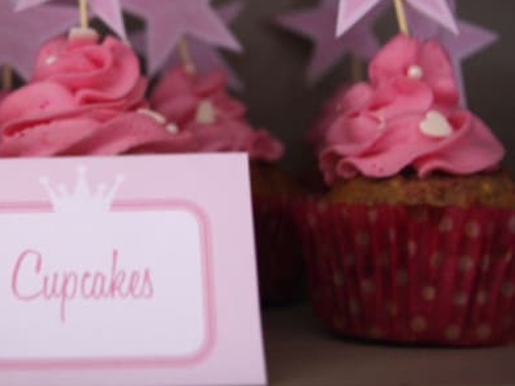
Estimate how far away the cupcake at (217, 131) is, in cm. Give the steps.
Endpoints: (169, 68), (299, 295)
Actual size: about 9.5 cm
Apparent size = sqrt((299 - 169)^2 + (295 - 68)^2) = 262 px
Focal length: about 1380 px
Distance = focal length * actual size / apparent size = 1380 * 9.5 / 262 = 50.0 cm
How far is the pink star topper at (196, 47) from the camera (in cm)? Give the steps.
Endpoints: (130, 36), (243, 89)
Actual size: about 5.0 cm
Apparent size = sqrt((243 - 130)^2 + (89 - 36)^2) = 125 px
Distance = focal length * actual size / apparent size = 1380 * 5.0 / 125 = 55.2 cm
